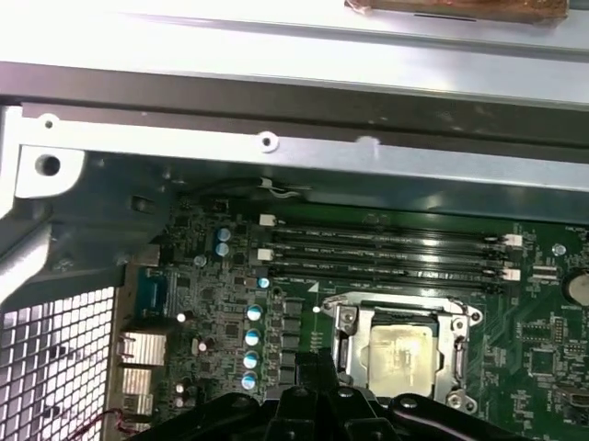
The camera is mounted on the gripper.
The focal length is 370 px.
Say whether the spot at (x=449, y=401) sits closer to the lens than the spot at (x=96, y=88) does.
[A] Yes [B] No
B
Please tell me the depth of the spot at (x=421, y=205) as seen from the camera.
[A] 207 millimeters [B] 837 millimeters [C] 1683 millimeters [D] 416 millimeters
A
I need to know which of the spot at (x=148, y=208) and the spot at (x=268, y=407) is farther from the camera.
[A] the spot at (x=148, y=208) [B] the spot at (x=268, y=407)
A
